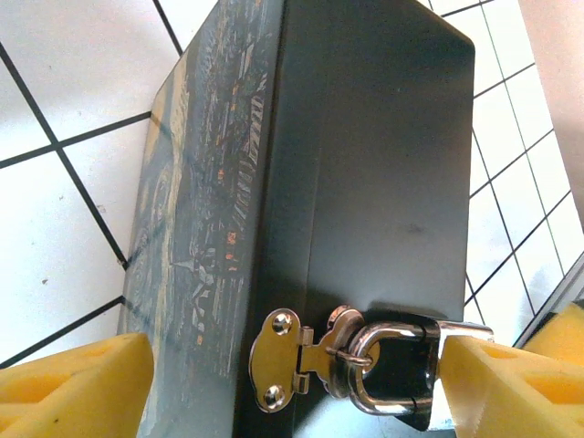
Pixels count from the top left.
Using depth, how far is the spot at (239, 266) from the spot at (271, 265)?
0.9 cm.
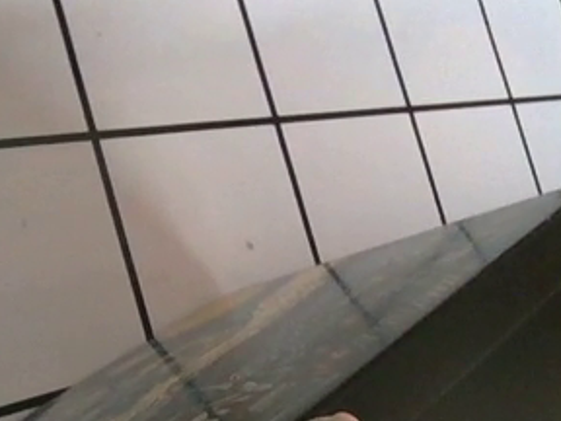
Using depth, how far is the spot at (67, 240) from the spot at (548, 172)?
34.0 cm.
